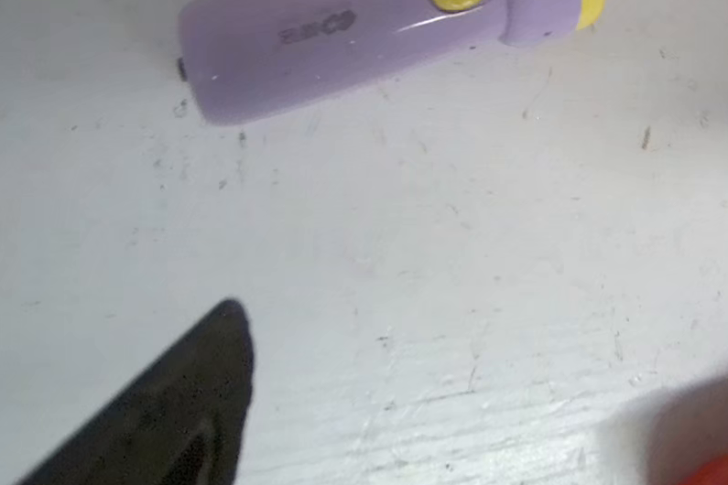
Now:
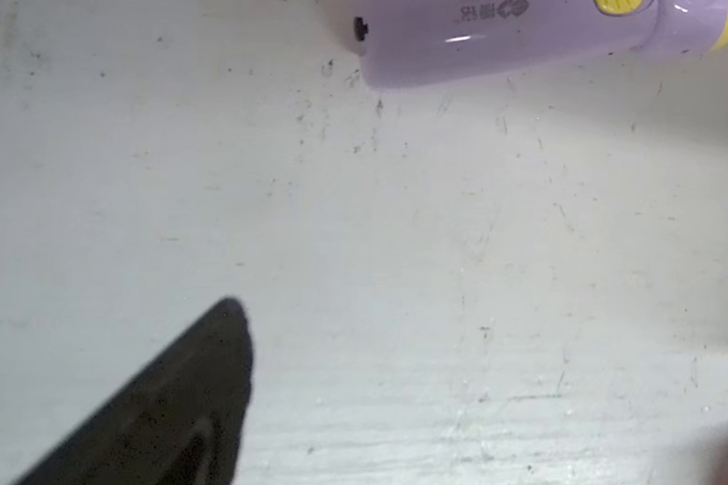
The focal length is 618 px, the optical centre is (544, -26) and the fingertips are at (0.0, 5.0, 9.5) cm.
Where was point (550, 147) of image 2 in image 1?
[434, 149]
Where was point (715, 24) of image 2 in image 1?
[572, 2]
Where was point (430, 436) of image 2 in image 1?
[336, 451]
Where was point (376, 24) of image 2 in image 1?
[194, 62]
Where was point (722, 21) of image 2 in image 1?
out of view
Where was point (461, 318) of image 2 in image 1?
[356, 332]
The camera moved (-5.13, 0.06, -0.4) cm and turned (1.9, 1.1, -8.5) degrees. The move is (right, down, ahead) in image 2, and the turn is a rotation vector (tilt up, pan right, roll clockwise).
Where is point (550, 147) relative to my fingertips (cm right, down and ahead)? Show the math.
Match in image 1: (434, 149)
Lens distortion: small
With the camera's turn undone = (434, 149) rotated by (-1.9, -1.1, 8.5) degrees = (394, 153)
Shift in x = 394 - 550 = -156 px
Pixels from centre = 394 - 544 = -150 px
Depth = (focal length * move right - pixels from centre * move ahead) / shift = (618 * (-5.13) - (-150) * (-0.4)) / (-156) = (-3170.34 - 60) / (-156) = -3230.34 / (-156) = 20.7 cm
Right of the camera: about 0.2 cm
Down from the camera: about 5.4 cm
Offset = (right, down, depth) - fingertips = (0.2, 5.4, 20.7) - (0.0, 5.0, 9.5) = (0.2, 0.4, 11.2) cm
If I closed now, would that point be between the fingertips? no
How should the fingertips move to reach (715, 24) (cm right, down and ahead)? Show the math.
Match in image 1: (572, 2)
Lens distortion: small
With the camera's turn undone = (572, 2) rotated by (-1.9, -1.1, 8.5) degrees = (554, 25)
Shift in x = 554 - 715 = -161 px
Pixels from centre = 554 - 544 = 10 px
Depth = (focal length * move right - pixels from centre * move ahead) / shift = (618 * (-5.13) - 10 * (-0.4)) / (-161) = (-3170.34 - (-4)) / (-161) = -3166.34 / (-161) = 19.7 cm
Right of the camera = (x - centre x) * depth / focal length = (715 - 544) * 19.7 / 618 = 5.5 cm
Down from the camera = (y - centre y) * depth / focal length = (24 - (-26)) * 19.7 / 618 = 1.6 cm
Offset = (right, down, depth) - fingertips = (5.5, 1.6, 19.7) - (0.0, 5.0, 9.5) = (5.5, -3.4, 10.2) cm
If I closed now, would that point be between the fingertips? no
